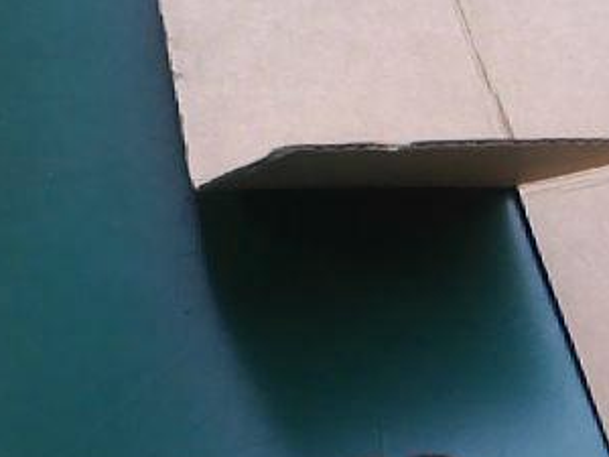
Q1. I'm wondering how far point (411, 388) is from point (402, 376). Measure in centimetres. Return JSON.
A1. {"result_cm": 0.4}

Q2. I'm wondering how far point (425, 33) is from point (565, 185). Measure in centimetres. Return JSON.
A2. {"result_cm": 7.1}

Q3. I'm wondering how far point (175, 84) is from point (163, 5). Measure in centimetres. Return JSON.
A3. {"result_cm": 3.1}

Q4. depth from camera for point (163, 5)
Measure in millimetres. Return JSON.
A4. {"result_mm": 321}

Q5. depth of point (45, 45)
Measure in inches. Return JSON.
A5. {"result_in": 12.6}

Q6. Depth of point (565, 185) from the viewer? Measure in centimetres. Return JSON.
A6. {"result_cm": 29.7}

